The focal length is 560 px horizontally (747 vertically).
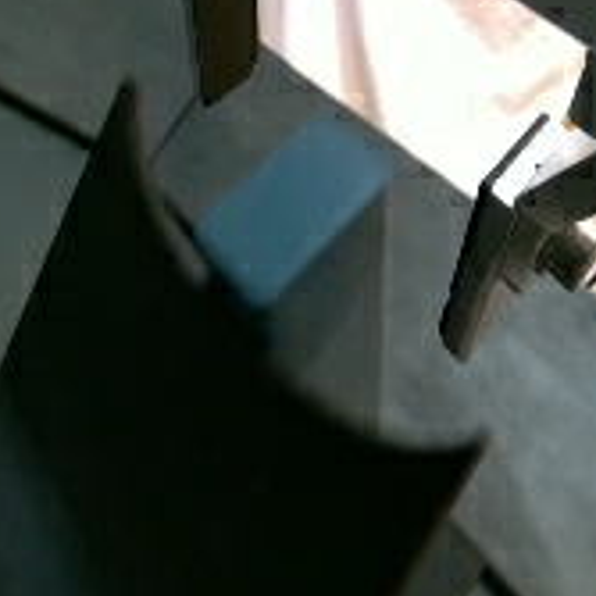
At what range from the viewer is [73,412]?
5.83 inches

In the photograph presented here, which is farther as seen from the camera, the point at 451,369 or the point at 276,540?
the point at 451,369

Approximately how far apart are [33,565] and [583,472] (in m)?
0.309

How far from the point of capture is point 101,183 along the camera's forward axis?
154 mm

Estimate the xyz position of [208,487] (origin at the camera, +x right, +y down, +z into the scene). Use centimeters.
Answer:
(-1.9, 3.1, 12.2)

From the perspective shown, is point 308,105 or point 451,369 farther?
point 308,105

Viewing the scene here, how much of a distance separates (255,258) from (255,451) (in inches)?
1.20

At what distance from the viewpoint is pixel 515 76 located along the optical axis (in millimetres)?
598

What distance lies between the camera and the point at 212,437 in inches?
4.84

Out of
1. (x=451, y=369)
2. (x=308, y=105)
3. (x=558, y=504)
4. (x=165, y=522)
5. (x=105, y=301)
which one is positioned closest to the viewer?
(x=165, y=522)

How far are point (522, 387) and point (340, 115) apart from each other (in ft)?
0.893

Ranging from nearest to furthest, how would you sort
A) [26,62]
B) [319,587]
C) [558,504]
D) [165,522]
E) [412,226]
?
1. [319,587]
2. [165,522]
3. [558,504]
4. [26,62]
5. [412,226]

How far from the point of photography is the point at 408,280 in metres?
0.415

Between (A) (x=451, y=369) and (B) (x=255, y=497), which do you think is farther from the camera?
(A) (x=451, y=369)

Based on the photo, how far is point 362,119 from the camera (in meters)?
0.538

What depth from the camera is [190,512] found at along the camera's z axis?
4.86 inches

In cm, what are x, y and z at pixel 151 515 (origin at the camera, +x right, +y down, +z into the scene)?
(-3.4, 3.8, 12.9)

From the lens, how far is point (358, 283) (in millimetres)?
139

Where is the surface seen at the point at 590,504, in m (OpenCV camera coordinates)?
(0.168, 0.089, 0.318)

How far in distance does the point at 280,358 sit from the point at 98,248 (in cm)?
6.0

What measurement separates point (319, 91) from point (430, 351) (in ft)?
0.890

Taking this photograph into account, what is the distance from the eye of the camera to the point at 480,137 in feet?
1.979

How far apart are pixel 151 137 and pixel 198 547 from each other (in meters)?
0.416
